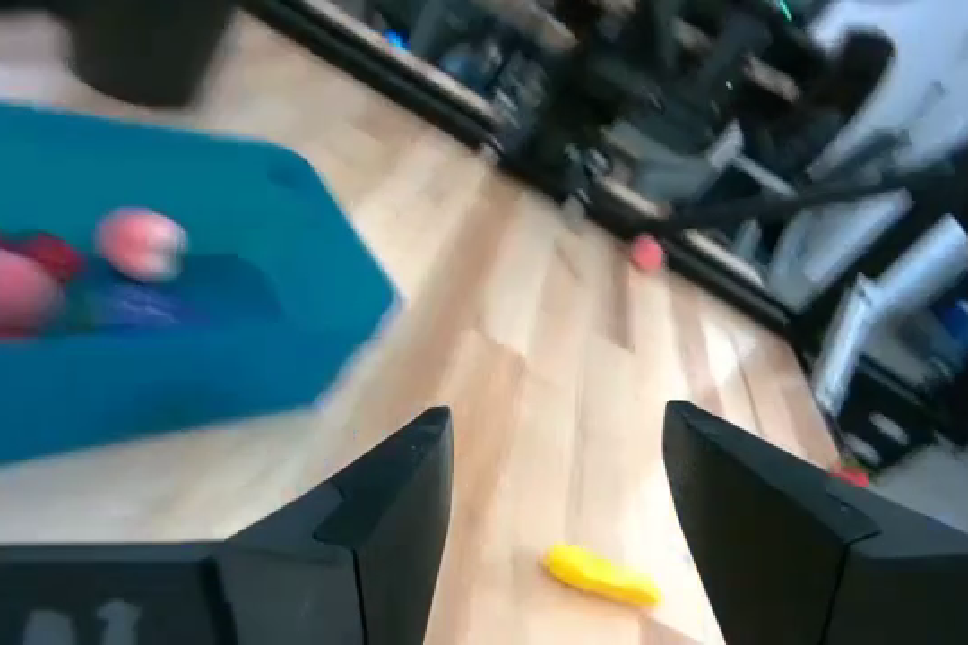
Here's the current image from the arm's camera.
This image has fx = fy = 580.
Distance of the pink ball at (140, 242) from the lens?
10.1 in.

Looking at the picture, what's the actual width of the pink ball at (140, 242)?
1.5 in.

